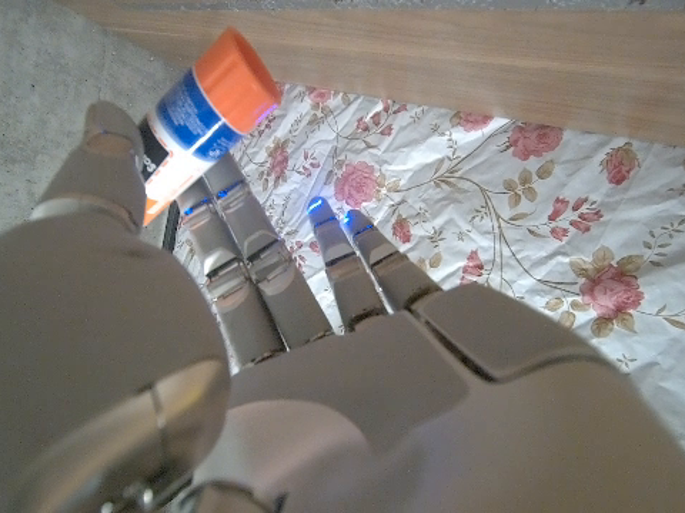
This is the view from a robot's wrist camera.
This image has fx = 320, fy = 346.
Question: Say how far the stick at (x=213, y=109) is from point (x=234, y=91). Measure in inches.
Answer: It's about 0.3in.

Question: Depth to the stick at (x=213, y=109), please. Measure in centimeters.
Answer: The stick at (x=213, y=109) sits about 9.9cm away.

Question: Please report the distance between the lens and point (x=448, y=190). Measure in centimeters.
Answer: About 52.5cm.

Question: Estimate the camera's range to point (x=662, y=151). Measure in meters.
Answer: Estimated at 0.423m.

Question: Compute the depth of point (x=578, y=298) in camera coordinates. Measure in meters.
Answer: Somewhere near 0.439m.

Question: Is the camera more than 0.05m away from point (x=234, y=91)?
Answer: Yes.

